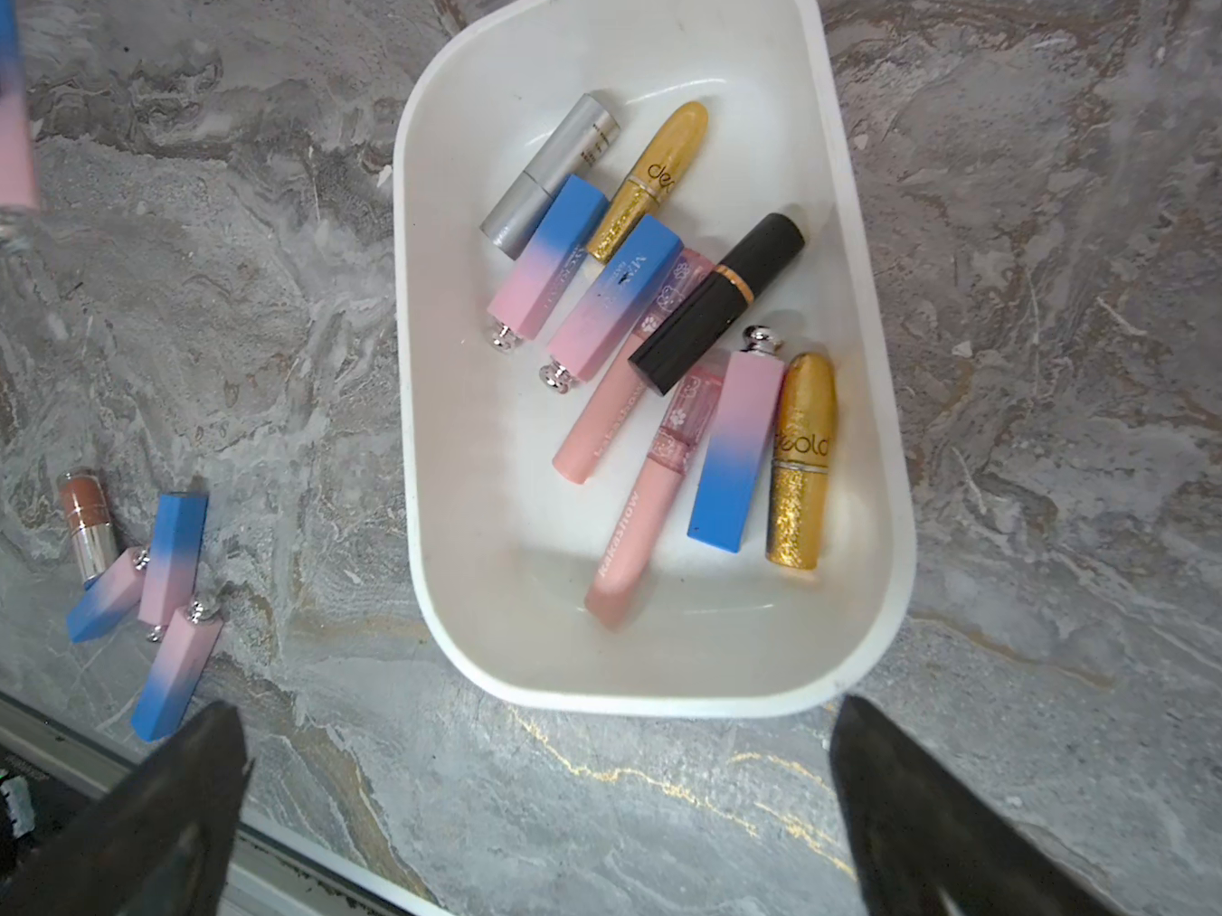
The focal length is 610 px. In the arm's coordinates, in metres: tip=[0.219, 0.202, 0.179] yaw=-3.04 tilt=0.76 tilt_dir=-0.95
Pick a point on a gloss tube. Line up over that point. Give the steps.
Gloss tube: at (585, 131)
Going straight down, the gripper lands at: (724, 600)
Offset right in the picture ≈ -0.049 m
Offset up in the picture ≈ 0.189 m
Picture right, in the arm's axes = (cos(yaw), sin(yaw)) = (cos(-3.04), sin(-3.04)) = (-0.995, -0.101)
Picture up, in the arm's axes = (-sin(yaw), cos(yaw)) = (0.101, -0.995)
Move = offset right · picture right + offset up · picture up = -0.049 · (-0.995, -0.101) + 0.189 · (0.101, -0.995) = (0.068, -0.183) m
Target = tip + move = (0.219, 0.202) + (0.068, -0.183) = (0.287, 0.019) m
Length of the move = √(0.068² + (-0.183)²) = 0.195 m
Lined up before the move (within 0.02 m)? 0.195 ≥ 0.02, so no
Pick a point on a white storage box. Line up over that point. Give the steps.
White storage box: at (681, 22)
Going straight down, the gripper lands at: (724, 600)
Offset right in the picture ≈ -0.002 m
Offset up in the picture ≈ 0.215 m
Picture right, in the arm's axes = (cos(yaw), sin(yaw)) = (cos(-3.04), sin(-3.04)) = (-0.995, -0.101)
Picture up, in the arm's axes = (-sin(yaw), cos(yaw)) = (0.101, -0.995)
Move = offset right · picture right + offset up · picture up = -0.002 · (-0.995, -0.101) + 0.215 · (0.101, -0.995) = (0.024, -0.214) m
Target = tip + move = (0.219, 0.202) + (0.024, -0.214) = (0.243, -0.012) m
Length of the move = √(0.024² + (-0.214)²) = 0.215 m
Lined up before the move (within 0.02 m)? 0.215 ≥ 0.02, so no
